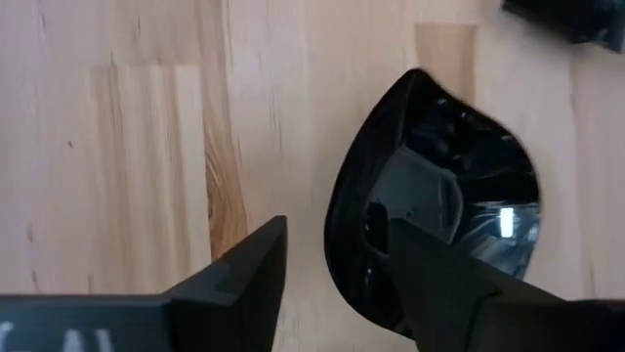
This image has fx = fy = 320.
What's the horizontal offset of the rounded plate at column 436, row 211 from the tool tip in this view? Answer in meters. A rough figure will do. Approximately 0.04 m to the right.
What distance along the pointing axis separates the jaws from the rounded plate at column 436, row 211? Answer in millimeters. It's 19 mm.
